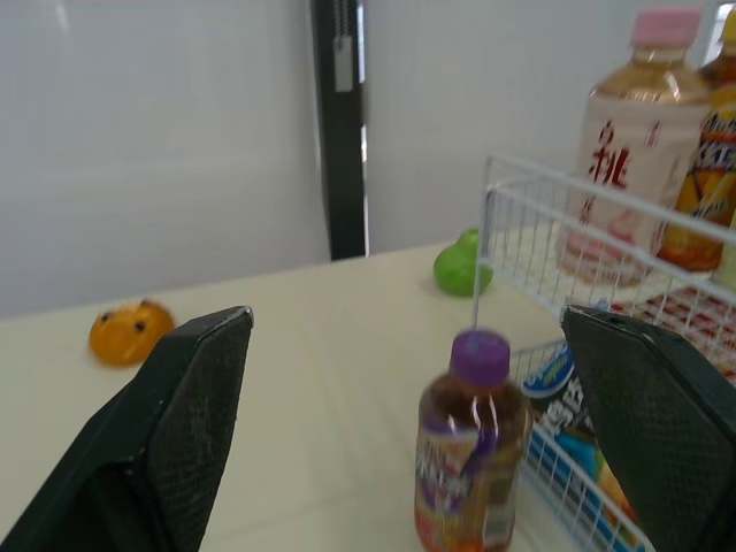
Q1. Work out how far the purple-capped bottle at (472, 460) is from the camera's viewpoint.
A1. 9.1 inches or so.

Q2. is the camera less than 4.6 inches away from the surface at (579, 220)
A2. No

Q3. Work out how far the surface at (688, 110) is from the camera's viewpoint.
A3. About 9.3 inches.

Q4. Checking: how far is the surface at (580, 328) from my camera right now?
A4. Its depth is about 3.7 inches.

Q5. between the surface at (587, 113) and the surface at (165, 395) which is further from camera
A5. I'd go with the surface at (587, 113).

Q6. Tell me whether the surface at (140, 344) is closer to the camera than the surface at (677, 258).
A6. No

